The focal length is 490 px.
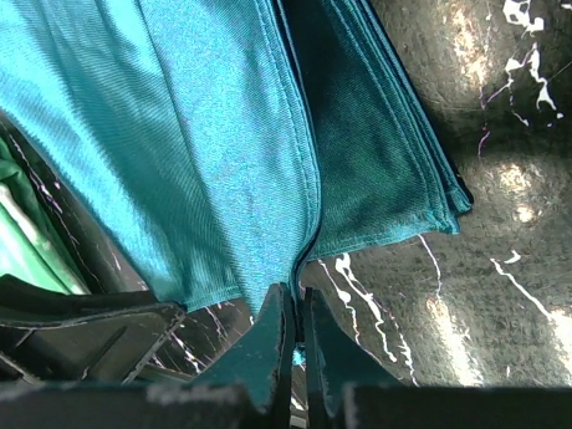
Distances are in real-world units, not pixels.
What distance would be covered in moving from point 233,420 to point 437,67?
12.6 cm

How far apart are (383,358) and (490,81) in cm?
14.7

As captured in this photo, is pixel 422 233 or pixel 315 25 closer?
pixel 315 25

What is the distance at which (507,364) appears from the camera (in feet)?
0.601

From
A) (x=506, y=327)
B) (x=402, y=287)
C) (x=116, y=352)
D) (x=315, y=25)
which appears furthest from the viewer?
(x=116, y=352)

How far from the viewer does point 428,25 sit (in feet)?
0.438

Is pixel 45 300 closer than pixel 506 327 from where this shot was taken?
No

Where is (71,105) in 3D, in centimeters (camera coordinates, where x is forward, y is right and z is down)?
(26.5, -11.4, -5.8)

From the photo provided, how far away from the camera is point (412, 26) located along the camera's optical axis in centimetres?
13.7

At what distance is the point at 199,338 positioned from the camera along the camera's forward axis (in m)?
0.368

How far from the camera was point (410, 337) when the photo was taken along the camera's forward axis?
21.0 centimetres

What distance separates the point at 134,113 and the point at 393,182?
142mm

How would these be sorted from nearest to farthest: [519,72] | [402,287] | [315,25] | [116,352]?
[519,72]
[315,25]
[402,287]
[116,352]

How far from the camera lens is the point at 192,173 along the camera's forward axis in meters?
0.246

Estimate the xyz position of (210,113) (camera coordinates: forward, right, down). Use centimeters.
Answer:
(20.2, -3.1, -4.1)

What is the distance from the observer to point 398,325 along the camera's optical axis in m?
0.212

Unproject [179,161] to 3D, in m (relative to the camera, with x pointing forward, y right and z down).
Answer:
(0.247, -0.053, -0.027)

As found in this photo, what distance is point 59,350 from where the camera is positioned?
277mm

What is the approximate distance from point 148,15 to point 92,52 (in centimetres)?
5.8

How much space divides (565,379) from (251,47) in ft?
0.537

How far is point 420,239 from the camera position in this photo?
0.580 feet

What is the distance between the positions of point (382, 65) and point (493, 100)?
34 millimetres
